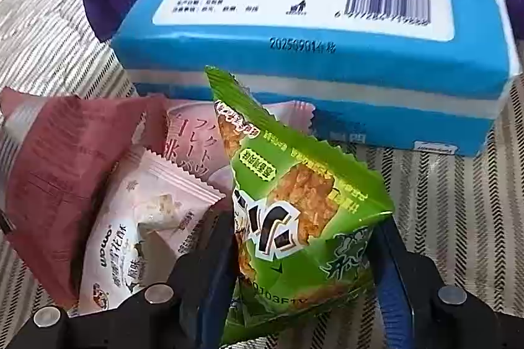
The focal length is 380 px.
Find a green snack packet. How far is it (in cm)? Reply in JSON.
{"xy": [298, 210], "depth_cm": 8.5}
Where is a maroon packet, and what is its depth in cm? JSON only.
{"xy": [51, 186], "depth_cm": 11.3}
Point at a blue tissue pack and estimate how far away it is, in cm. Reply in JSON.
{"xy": [329, 25], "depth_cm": 12.4}
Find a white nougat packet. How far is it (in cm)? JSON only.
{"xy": [149, 229], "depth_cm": 11.5}
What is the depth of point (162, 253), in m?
0.116
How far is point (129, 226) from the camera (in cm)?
11.7
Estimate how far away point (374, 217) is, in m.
0.082
